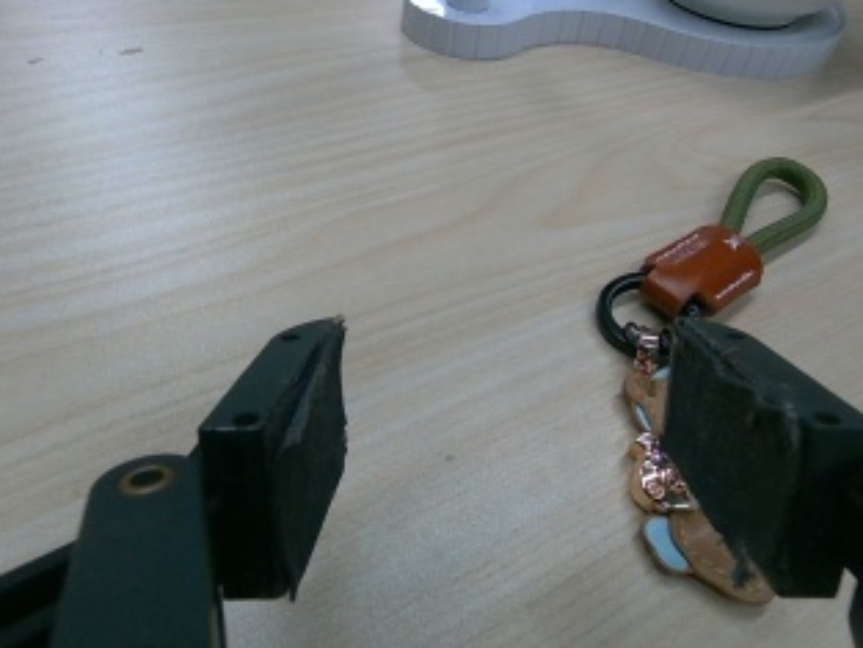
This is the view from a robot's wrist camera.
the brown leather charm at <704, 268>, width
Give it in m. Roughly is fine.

Roughly 0.02 m.

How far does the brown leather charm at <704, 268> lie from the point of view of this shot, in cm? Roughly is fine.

Roughly 17 cm.

